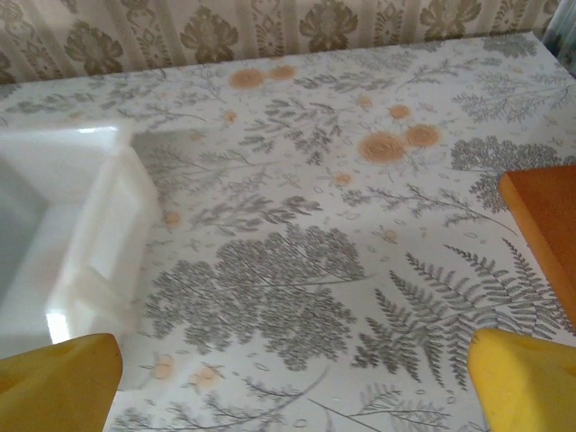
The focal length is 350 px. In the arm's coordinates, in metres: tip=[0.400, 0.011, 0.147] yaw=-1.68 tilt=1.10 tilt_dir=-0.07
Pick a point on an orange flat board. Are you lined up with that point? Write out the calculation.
Orange flat board: at (545, 216)
Where the gripper would land if lowered vertically: (313, 422)
Gap right in the image ~ 0.171 m
Gap up in the image ~ 0.119 m
Image right, in the arm's axes = (cos(yaw), sin(yaw)) = (cos(-1.68), sin(-1.68)) = (-0.109, -0.994)
Image up, in the arm's axes = (-sin(yaw), cos(yaw)) = (0.994, -0.109)
Move = gap right * image right + gap up * image up = 0.171 * (-0.109, -0.994) + 0.119 * (0.994, -0.109) = (0.100, -0.183) m
New position = tip + move = (0.400, 0.011) + (0.100, -0.183) = (0.500, -0.172) m
Distance to move = sqrt(0.100**2 + (-0.183)**2) = 0.209 m
Lined up (within 0.02 m)? 0.209 >= 0.02, so no
